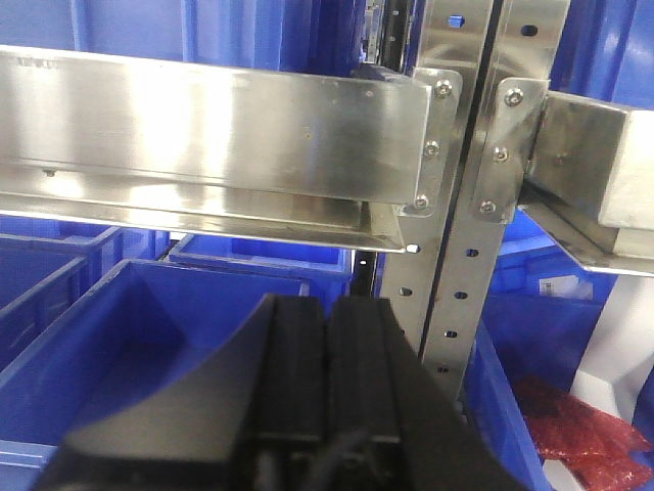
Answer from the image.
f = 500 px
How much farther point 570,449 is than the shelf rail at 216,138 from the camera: 49.9 cm.
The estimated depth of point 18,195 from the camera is 32.6 cm.
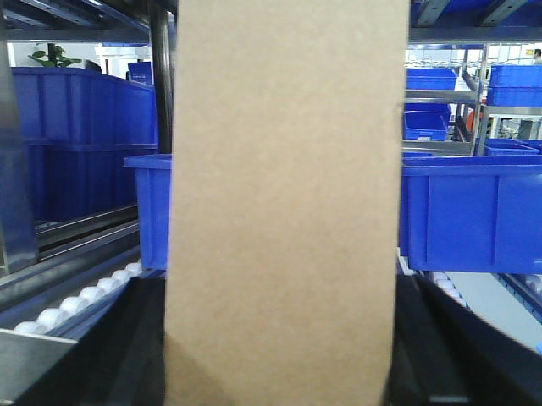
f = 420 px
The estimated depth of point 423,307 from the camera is 8.9 cm.
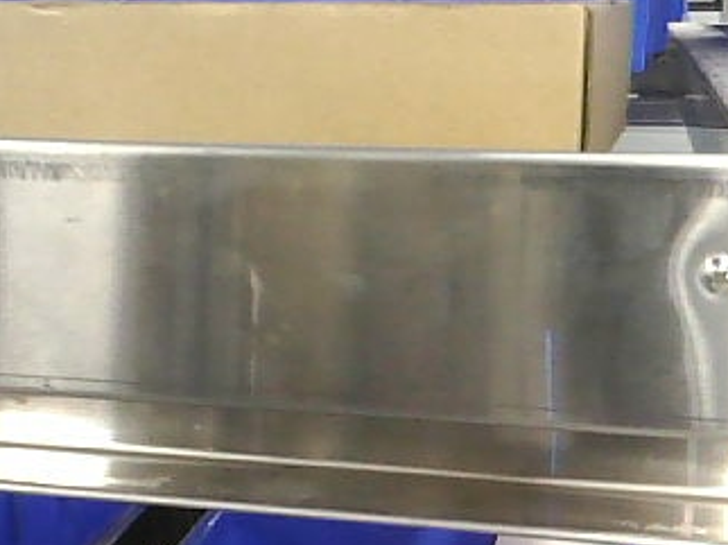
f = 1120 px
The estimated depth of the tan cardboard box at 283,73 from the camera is 38.0 cm.
